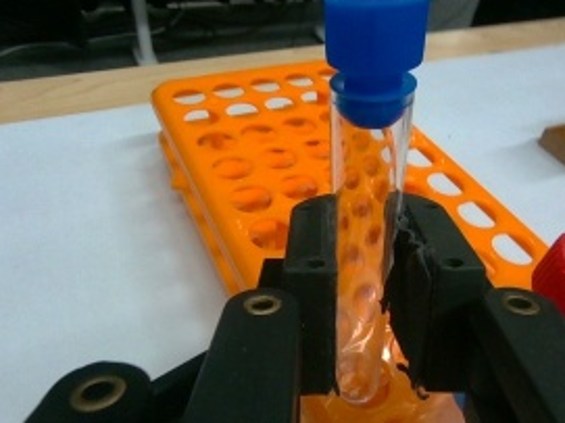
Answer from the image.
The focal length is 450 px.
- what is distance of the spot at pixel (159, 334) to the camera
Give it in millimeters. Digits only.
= 201
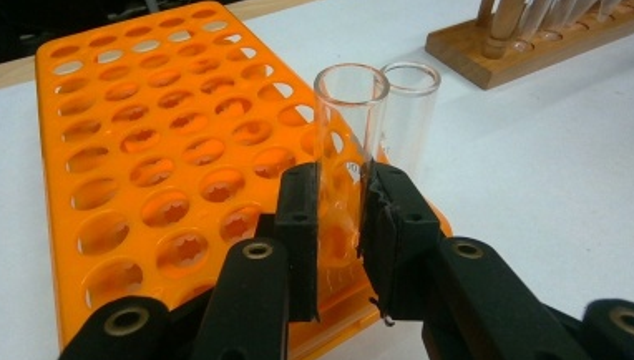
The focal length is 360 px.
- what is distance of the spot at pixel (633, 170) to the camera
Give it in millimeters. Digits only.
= 205
